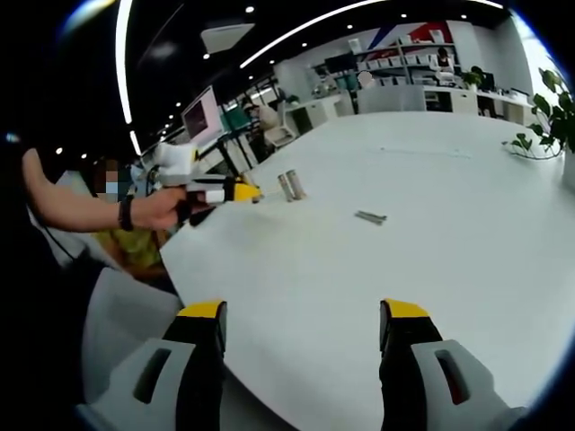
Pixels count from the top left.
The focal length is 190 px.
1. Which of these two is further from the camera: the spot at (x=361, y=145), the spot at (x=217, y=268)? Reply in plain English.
The spot at (x=361, y=145) is more distant.
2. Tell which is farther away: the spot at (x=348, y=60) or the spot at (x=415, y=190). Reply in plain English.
That would be the spot at (x=348, y=60).
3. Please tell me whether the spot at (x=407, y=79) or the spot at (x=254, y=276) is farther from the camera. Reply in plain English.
The spot at (x=407, y=79) is the more distant one.
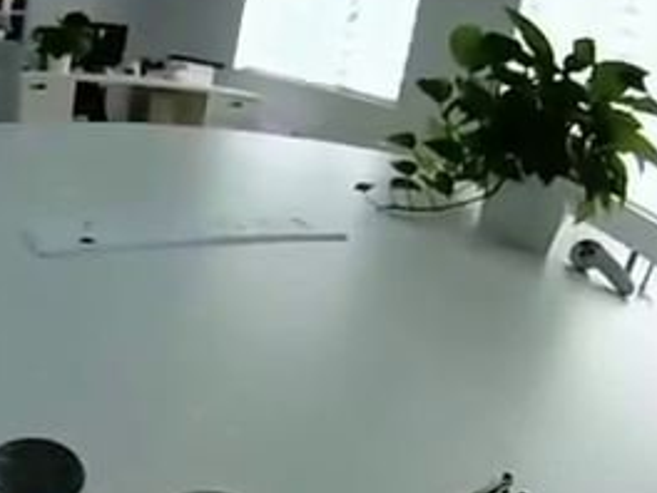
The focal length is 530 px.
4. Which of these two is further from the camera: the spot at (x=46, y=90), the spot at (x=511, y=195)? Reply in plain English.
The spot at (x=46, y=90) is more distant.
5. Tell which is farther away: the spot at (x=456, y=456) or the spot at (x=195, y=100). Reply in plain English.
That would be the spot at (x=195, y=100).
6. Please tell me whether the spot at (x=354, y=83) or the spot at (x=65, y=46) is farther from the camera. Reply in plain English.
The spot at (x=354, y=83) is the more distant one.
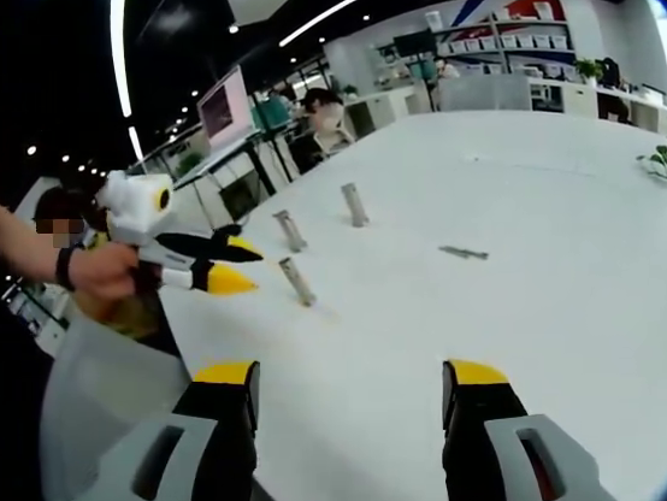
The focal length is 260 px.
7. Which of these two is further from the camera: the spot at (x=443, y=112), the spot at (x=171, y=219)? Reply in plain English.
The spot at (x=443, y=112) is more distant.
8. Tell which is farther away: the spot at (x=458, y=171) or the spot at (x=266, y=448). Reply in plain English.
That would be the spot at (x=458, y=171).
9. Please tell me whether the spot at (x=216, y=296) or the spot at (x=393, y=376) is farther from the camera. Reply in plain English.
The spot at (x=216, y=296) is the more distant one.
